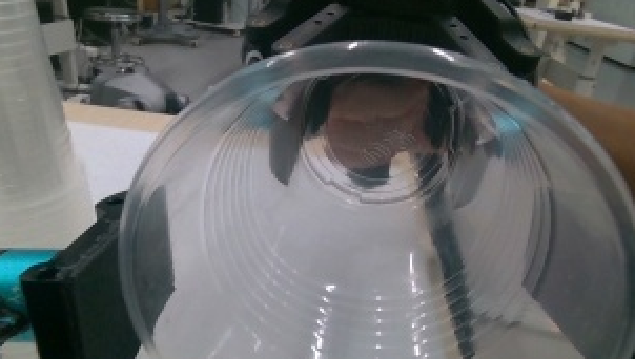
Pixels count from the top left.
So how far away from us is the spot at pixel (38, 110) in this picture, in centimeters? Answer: 19.3
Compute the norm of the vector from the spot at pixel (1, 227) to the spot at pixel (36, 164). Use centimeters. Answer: 3.1
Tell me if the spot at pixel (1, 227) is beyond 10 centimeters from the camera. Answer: yes
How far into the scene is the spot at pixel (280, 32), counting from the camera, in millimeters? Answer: 187
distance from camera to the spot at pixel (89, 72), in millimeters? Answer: 2746
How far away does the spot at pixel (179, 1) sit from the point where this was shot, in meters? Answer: 4.008
